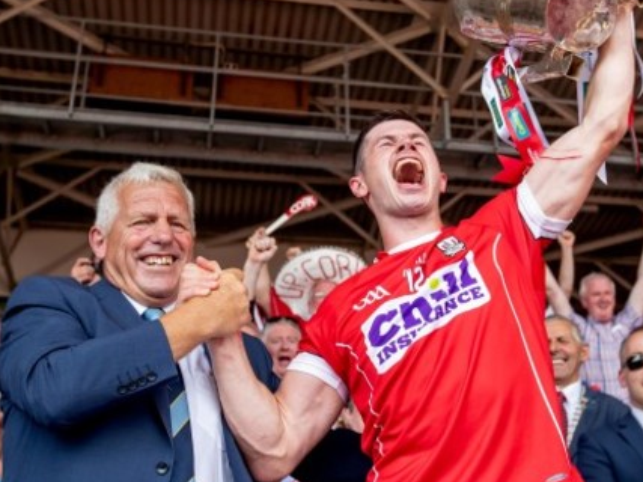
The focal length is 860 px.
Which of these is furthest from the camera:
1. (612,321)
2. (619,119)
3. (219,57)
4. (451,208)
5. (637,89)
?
(451,208)

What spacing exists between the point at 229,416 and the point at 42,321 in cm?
48

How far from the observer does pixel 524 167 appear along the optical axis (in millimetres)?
2138

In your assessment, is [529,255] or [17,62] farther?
[17,62]

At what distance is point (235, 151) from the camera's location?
9.34 metres

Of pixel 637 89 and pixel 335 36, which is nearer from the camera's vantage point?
pixel 637 89

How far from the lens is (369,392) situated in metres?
2.03

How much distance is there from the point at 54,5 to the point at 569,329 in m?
7.85

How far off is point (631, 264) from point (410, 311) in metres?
14.8

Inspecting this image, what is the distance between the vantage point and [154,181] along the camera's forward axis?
7.78 ft

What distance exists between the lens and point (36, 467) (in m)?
1.93

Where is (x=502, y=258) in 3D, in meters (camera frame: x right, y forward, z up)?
(0.43, 2.01, -0.04)

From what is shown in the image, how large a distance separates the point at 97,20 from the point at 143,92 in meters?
0.99

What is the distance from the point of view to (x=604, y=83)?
1.98m

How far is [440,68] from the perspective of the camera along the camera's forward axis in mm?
9852

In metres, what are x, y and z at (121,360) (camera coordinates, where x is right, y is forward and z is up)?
(-0.42, 1.85, -0.25)

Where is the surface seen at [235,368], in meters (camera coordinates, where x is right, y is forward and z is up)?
(-0.20, 2.02, -0.29)

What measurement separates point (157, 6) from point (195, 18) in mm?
456

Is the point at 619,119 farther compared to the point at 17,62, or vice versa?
the point at 17,62

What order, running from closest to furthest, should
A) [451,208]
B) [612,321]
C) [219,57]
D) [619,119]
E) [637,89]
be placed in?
[619,119], [637,89], [612,321], [219,57], [451,208]

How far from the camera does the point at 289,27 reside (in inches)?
408

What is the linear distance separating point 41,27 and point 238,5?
8.03 feet

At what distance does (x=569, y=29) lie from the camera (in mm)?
1927
